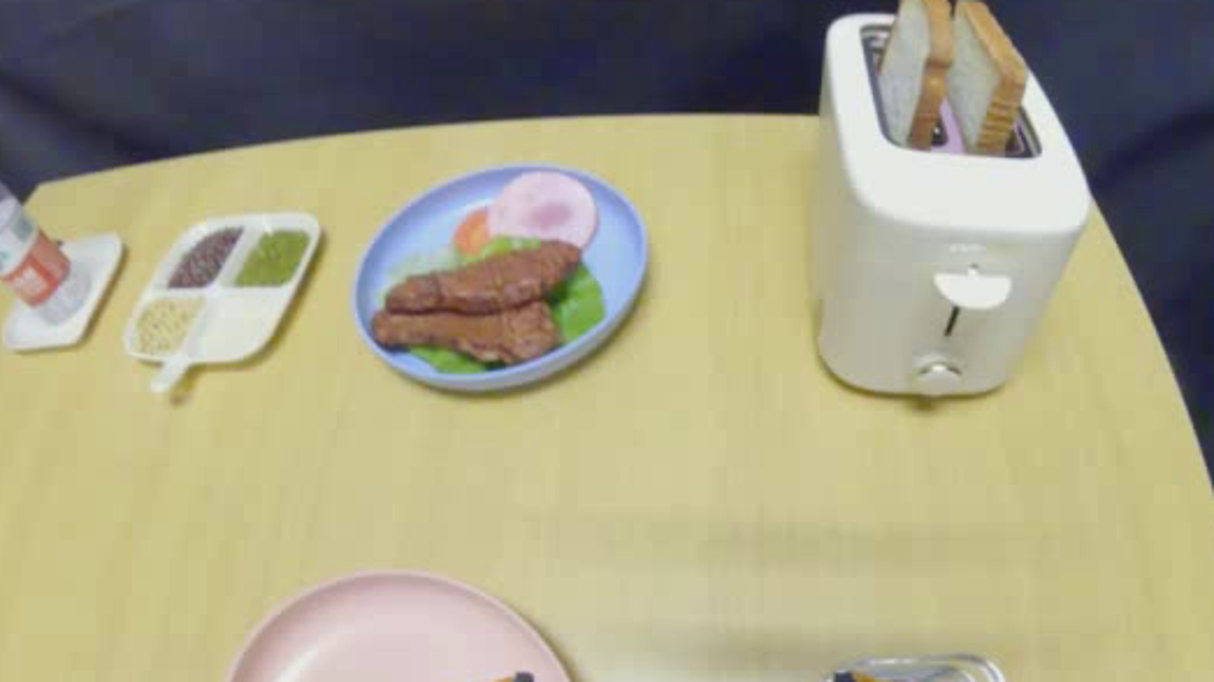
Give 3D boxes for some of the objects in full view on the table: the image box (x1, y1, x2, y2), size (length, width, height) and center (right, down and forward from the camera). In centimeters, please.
- white toaster: [810, 14, 1091, 397]; [16.3, 13.3, 17.2]; [17.5, -6.2, 39.6] cm

